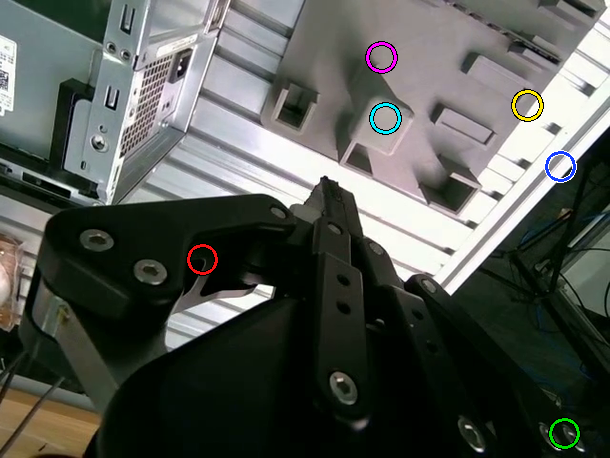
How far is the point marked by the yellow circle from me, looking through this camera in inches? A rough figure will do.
about 13 inches

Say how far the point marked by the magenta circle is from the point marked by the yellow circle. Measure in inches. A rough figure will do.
about 5 inches

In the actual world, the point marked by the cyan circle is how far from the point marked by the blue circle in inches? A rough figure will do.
about 10 inches

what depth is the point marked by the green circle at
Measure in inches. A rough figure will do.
about 3 inches

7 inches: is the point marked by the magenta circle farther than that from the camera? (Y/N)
Y

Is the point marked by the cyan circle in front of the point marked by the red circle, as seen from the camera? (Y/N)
N

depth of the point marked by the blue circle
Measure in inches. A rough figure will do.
about 15 inches

